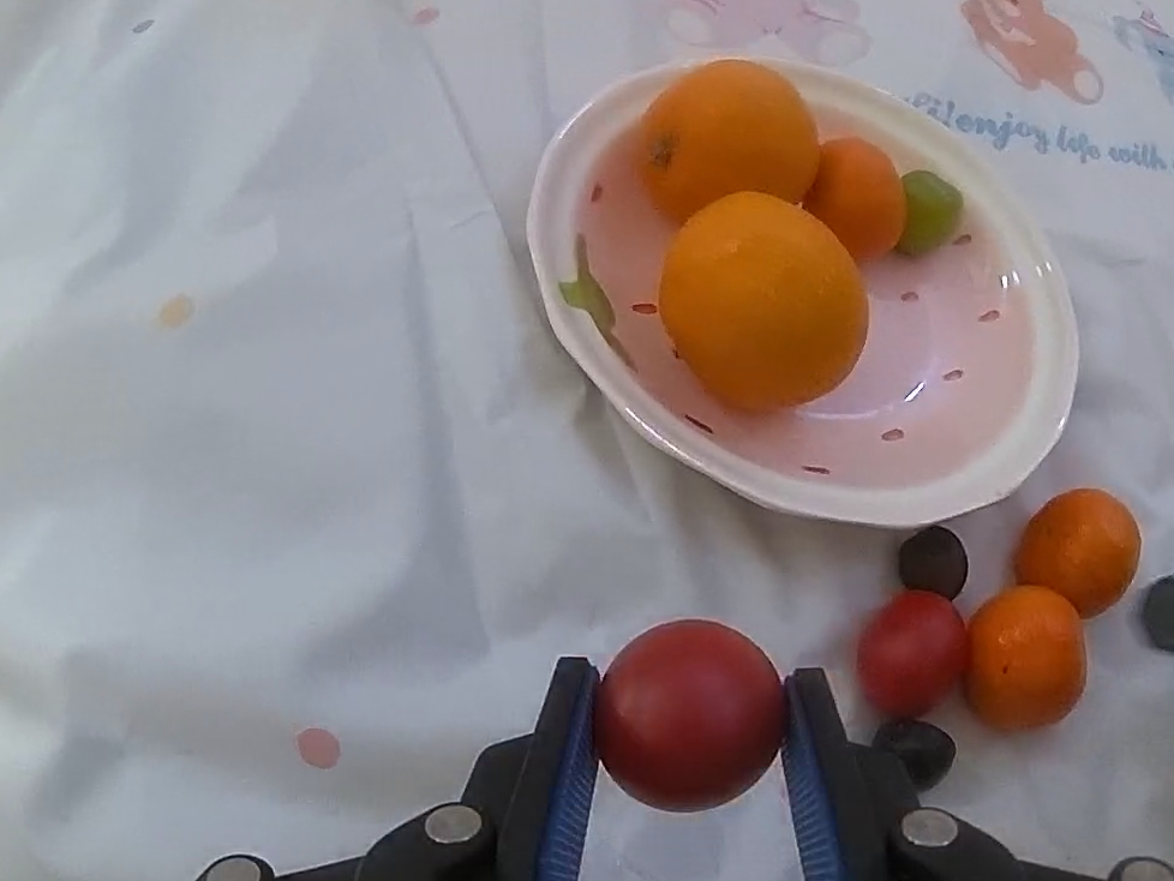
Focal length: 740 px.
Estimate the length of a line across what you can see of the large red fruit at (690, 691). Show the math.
Actual span ≈ 3.1 cm
Edges: (690, 618), (690, 811)
Apparent span = 811 - 618 = 193 px
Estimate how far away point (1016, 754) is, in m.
0.204
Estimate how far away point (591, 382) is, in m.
0.209
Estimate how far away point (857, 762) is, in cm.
9.1
